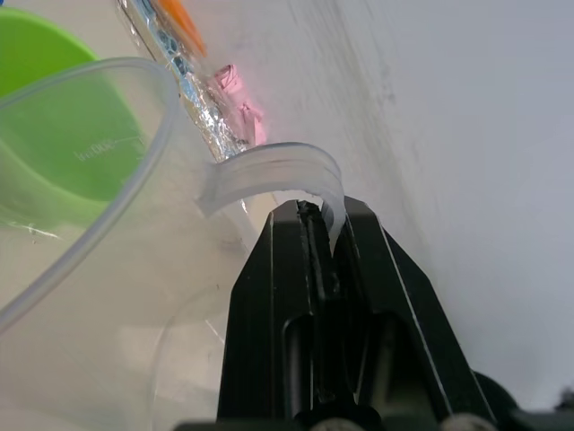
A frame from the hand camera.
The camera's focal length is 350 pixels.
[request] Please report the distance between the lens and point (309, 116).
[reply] 64.2 centimetres
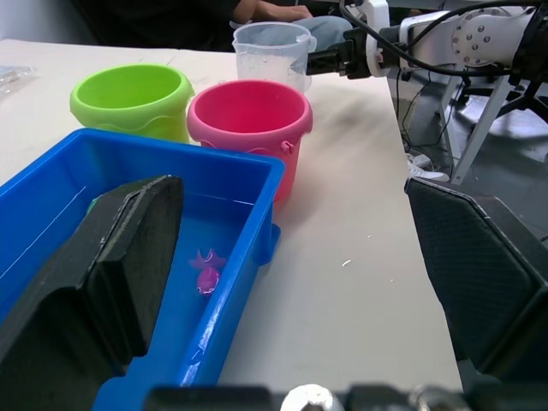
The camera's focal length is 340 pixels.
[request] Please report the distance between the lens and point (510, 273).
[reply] 5.9 centimetres
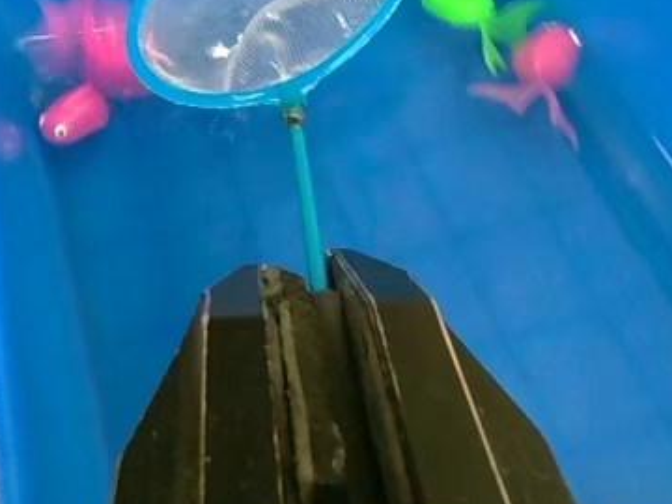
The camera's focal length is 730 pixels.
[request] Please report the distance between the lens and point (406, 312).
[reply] 7.3 centimetres
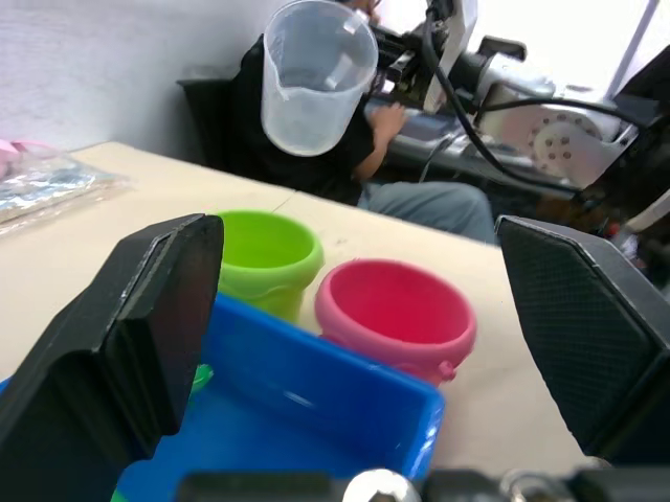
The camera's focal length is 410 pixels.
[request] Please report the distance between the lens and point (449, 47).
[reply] 31.7 centimetres
